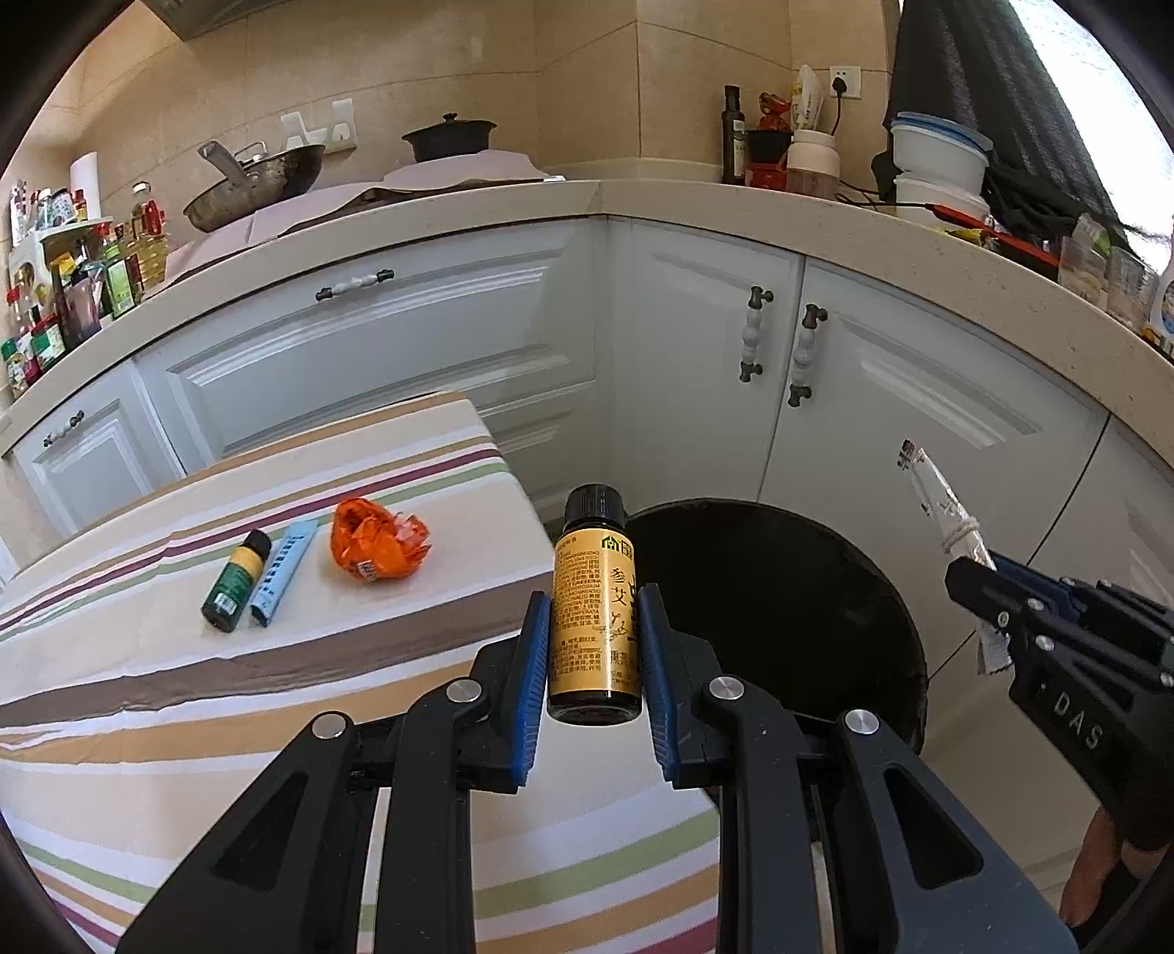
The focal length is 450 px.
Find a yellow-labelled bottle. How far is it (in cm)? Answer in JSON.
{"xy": [593, 667], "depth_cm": 9.8}
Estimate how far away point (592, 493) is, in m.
0.141
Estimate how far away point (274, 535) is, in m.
0.253
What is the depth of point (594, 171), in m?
0.795
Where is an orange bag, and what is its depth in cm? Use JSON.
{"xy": [373, 544], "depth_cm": 20.9}
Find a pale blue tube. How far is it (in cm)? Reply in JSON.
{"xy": [295, 541], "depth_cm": 23.8}
